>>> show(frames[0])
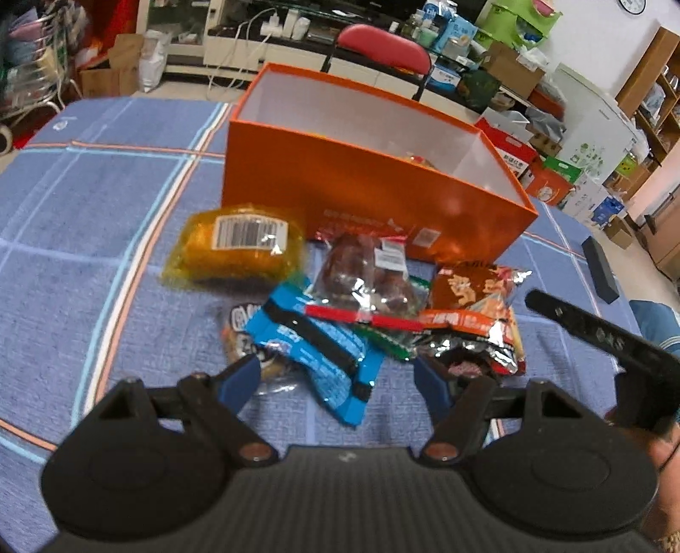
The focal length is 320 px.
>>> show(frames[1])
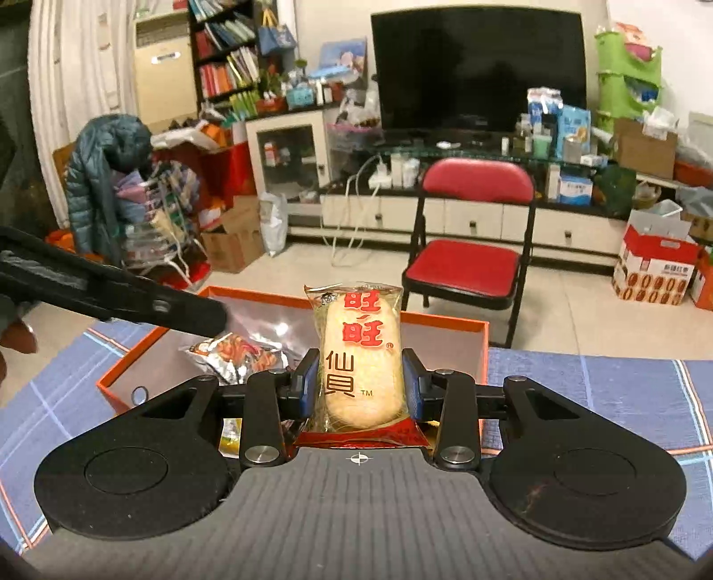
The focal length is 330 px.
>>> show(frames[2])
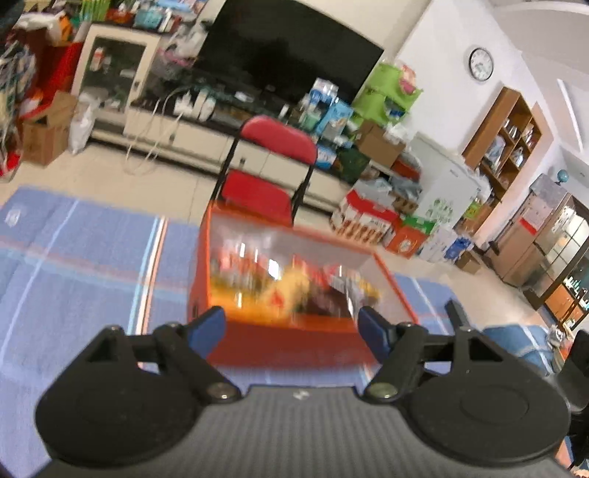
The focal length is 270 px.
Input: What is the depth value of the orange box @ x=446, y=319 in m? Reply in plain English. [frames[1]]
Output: Depth: 0.260 m.
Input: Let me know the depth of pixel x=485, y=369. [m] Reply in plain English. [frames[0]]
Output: Its depth is about 0.232 m.
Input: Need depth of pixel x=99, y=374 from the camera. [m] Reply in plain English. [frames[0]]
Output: About 0.160 m from the camera.
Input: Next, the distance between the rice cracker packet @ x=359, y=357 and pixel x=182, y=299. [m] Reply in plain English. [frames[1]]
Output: 0.078 m or so.
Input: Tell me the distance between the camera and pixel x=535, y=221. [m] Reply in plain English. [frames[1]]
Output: Roughly 1.223 m from the viewpoint.
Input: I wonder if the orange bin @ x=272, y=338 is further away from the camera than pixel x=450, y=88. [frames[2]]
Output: No.
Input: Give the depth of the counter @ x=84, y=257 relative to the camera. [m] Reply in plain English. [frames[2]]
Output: Roughly 0.281 m.
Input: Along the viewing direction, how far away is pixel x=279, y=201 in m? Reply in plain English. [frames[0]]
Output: Approximately 0.247 m.
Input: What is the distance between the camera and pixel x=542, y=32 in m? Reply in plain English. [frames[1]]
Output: I'd estimate 1.025 m.
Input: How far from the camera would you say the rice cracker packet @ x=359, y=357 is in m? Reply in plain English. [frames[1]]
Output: 0.133 m from the camera.
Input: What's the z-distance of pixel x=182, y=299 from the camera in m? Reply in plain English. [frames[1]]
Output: The camera is 0.125 m from pixel x=182, y=299.
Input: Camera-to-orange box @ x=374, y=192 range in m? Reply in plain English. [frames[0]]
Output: Roughly 0.246 m from the viewpoint.
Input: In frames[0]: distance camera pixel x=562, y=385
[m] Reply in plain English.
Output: 0.297 m.
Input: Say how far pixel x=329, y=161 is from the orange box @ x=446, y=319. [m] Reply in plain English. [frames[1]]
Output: ~1.456 m
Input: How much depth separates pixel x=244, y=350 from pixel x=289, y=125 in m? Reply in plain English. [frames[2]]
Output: About 1.175 m further away.
